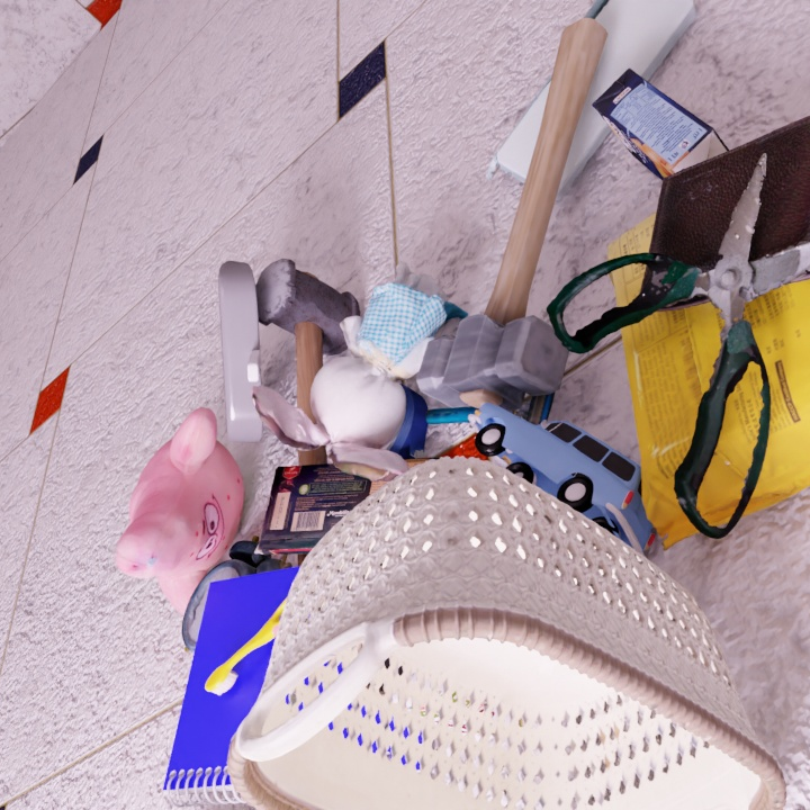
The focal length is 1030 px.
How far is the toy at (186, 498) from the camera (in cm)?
90.6
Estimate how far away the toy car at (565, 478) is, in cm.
66.0
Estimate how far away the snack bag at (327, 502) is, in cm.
79.7
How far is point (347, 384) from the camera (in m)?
0.76
